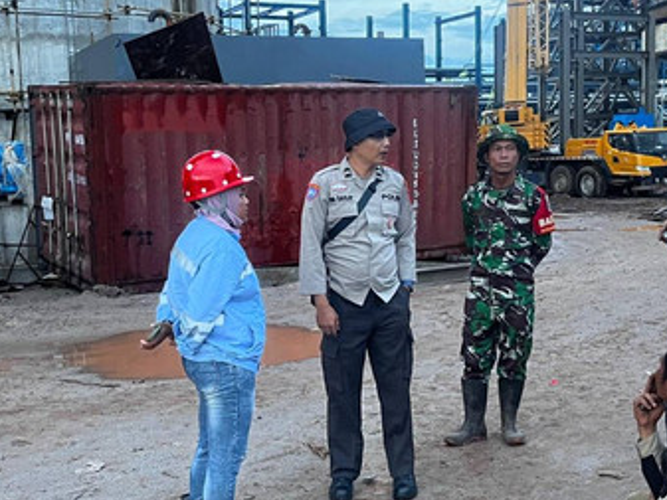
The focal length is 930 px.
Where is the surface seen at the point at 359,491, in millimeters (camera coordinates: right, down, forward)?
(136, 1272, 4884)

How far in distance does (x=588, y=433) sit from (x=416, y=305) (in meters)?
5.07

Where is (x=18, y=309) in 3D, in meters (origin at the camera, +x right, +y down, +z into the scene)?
(-3.78, 0.72, 11.24)

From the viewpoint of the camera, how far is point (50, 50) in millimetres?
16686

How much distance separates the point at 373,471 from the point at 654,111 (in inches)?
1031

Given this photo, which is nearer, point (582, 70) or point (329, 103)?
point (329, 103)

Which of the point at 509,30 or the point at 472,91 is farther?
the point at 509,30

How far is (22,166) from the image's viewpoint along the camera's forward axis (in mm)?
14698

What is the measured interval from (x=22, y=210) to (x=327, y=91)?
6197 mm

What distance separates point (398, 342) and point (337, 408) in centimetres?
46

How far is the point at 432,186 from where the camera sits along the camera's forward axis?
13.1m

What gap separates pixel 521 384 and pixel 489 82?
51950mm

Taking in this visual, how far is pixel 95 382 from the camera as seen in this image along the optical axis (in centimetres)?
767

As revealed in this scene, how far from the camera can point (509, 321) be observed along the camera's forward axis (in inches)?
211

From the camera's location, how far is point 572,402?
641 centimetres

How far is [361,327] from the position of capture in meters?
4.66

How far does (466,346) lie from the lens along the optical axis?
5459mm

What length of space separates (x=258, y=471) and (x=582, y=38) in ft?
89.9

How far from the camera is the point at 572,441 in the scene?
18.1 ft

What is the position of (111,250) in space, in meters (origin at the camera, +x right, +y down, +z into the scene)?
(-2.74, 0.00, 11.55)

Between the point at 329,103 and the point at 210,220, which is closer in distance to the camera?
the point at 210,220

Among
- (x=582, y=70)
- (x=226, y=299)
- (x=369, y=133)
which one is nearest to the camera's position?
(x=226, y=299)

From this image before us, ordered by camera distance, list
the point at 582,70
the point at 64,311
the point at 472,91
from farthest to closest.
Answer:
the point at 582,70
the point at 472,91
the point at 64,311
